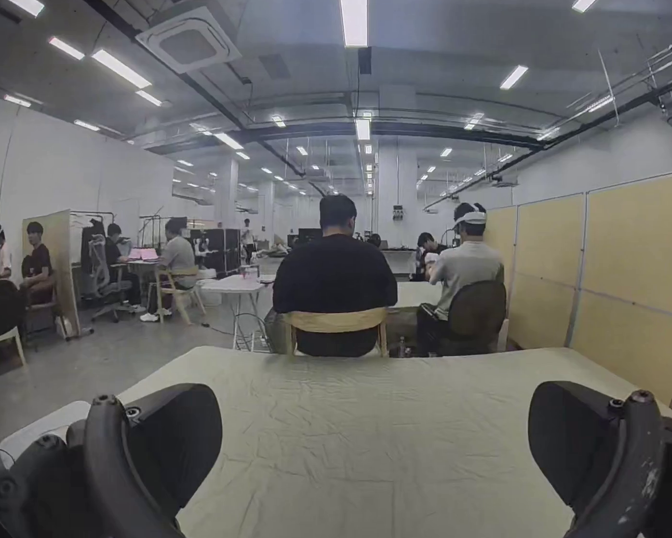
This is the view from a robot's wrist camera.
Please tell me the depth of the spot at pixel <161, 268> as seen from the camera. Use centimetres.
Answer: 307.1 centimetres
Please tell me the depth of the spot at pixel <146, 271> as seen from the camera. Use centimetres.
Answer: 329.7 centimetres
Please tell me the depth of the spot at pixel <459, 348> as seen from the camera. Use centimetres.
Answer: 163.9 centimetres
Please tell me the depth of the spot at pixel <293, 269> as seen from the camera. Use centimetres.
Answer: 126.9 centimetres
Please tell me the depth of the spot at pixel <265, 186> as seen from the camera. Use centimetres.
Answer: 763.9 centimetres
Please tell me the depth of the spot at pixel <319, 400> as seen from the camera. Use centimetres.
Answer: 91.9 centimetres
